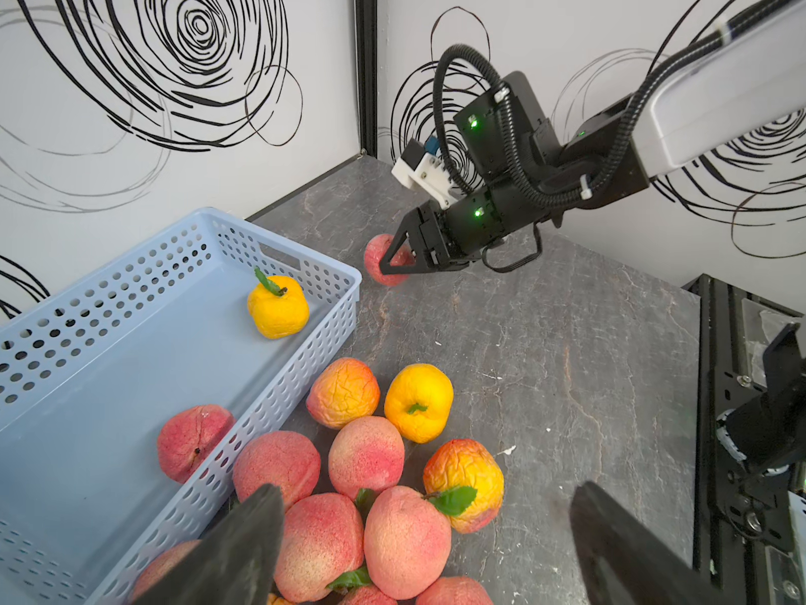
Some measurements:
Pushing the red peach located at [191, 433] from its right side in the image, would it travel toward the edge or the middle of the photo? the edge
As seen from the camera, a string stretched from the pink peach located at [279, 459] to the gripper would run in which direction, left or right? right
